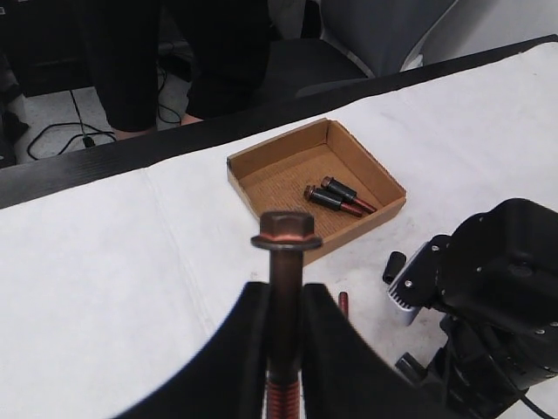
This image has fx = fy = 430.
Operator: Order the spot at (43,167) and the spot at (471,383) by distance to the camera: which is closest? Answer in a sentence.
Robot: That's the spot at (471,383).
Operator: please estimate depth for the spot at (103,66)
Tell me briefly.
Robot: Estimated at 92.6 centimetres.
Operator: Now determine: the spot at (533,193) or the spot at (106,394), which is farther from the camera? Tell me briefly.
Robot: Probably the spot at (533,193).
